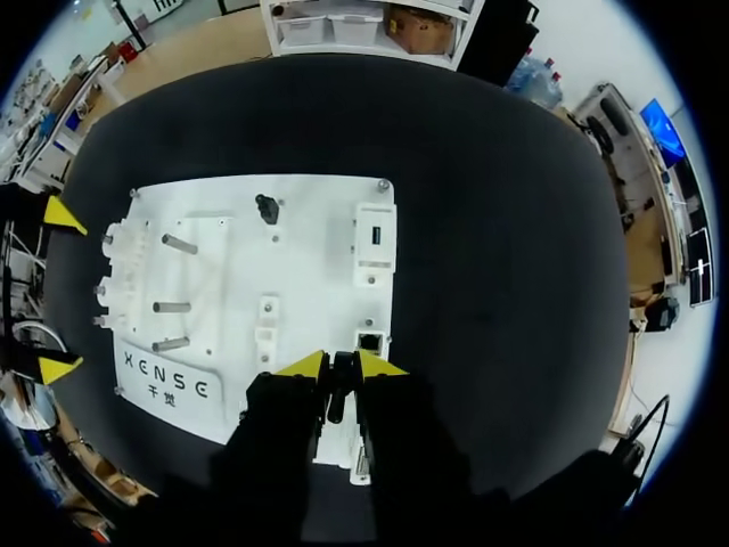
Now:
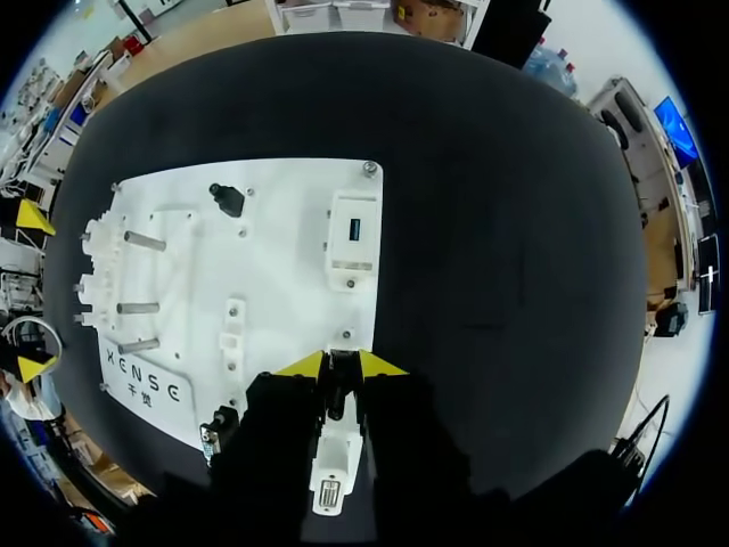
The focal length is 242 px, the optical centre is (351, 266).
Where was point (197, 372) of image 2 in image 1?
[228, 366]
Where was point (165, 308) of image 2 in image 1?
[197, 307]
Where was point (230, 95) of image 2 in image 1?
[250, 111]
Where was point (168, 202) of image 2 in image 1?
[196, 209]
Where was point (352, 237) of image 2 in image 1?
[374, 241]
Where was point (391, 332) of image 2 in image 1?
[405, 320]
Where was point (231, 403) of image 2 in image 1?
hidden
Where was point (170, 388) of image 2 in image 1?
[198, 384]
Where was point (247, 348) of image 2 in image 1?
[280, 340]
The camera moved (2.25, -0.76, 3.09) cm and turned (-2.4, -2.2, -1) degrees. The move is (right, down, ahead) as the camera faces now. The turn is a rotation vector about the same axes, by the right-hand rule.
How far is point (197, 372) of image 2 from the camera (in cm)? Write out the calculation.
In image 1: (228, 366)
Lens distortion: too large to triangulate
Estimated depth: about 14.4 cm
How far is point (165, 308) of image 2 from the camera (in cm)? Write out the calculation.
In image 1: (197, 307)
Lens distortion: too large to triangulate
Estimated depth: about 14.7 cm
